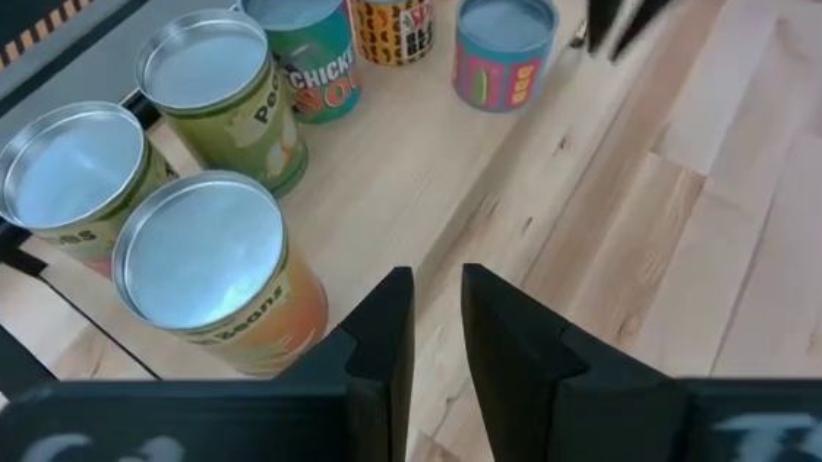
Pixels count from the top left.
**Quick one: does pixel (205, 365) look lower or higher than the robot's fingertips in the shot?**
Pixel (205, 365) is lower in the shot.

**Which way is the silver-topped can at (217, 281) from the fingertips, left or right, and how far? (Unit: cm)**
To line the gripper up with the silver-topped can at (217, 281), it needs to move 7.7 centimetres left.

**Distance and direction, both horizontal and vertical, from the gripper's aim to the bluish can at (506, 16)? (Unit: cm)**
Along its own axes, the gripper should go toward the bluish can at (506, 16) by 6.3 centimetres right and 6.5 centimetres up.

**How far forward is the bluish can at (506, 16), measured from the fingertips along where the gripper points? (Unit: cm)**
The axial distance from the jaws to the bluish can at (506, 16) is 22.9 centimetres.

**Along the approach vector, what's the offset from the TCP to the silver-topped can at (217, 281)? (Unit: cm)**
Moving straight along its axis, the tool tip reaches the level of the silver-topped can at (217, 281) after 6.2 centimetres.

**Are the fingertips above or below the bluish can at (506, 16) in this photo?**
In the photo, the fingertips are below the bluish can at (506, 16).

